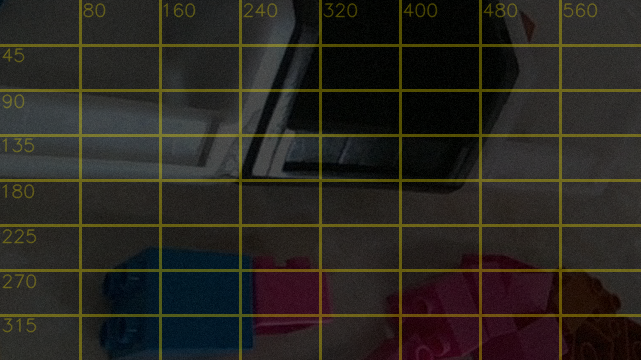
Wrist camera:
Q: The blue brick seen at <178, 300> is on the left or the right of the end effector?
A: left
